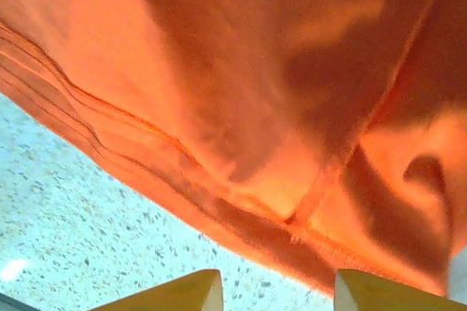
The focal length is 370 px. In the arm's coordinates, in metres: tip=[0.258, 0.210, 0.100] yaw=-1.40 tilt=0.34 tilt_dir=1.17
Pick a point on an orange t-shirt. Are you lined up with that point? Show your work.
Orange t-shirt: pixel (338, 93)
Spot straight below the gripper: (321, 195)
Offset right in the image ≈ 0.005 m
Offset up in the image ≈ 0.041 m
Image right, in the arm's axes = (cos(yaw), sin(yaw)) = (cos(-1.40), sin(-1.40)) = (0.170, -0.985)
Image up, in the arm's axes = (-sin(yaw), cos(yaw)) = (0.985, 0.170)
Move = offset right · image right + offset up · image up = 0.005 · (0.170, -0.985) + 0.041 · (0.985, 0.170) = (0.041, 0.002) m
New position = tip + move = (0.258, 0.210) + (0.041, 0.002) = (0.299, 0.212) m
Length of the move = √(0.041² + 0.002²) = 0.041 m
Lined up (within 0.02 m)? 0.041 ≥ 0.02, so no
